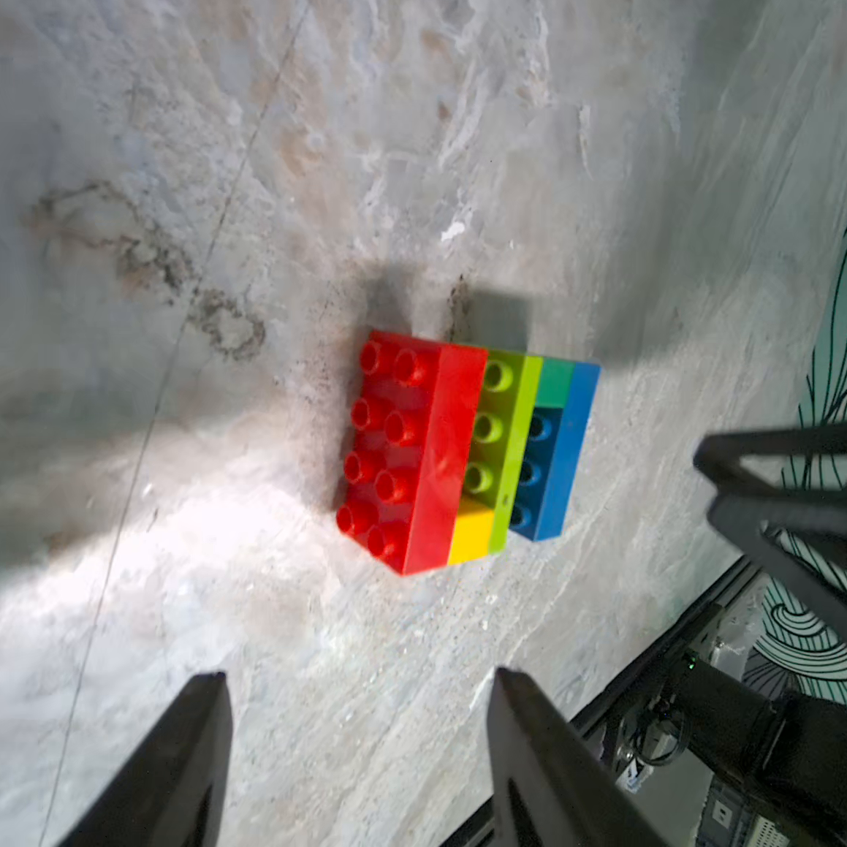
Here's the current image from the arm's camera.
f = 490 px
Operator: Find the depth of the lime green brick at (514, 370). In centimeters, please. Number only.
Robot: 15.3
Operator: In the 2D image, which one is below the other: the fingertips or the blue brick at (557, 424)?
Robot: the fingertips
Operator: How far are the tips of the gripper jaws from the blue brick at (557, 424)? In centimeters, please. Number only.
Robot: 11.5
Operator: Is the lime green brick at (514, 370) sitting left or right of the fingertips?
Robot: right
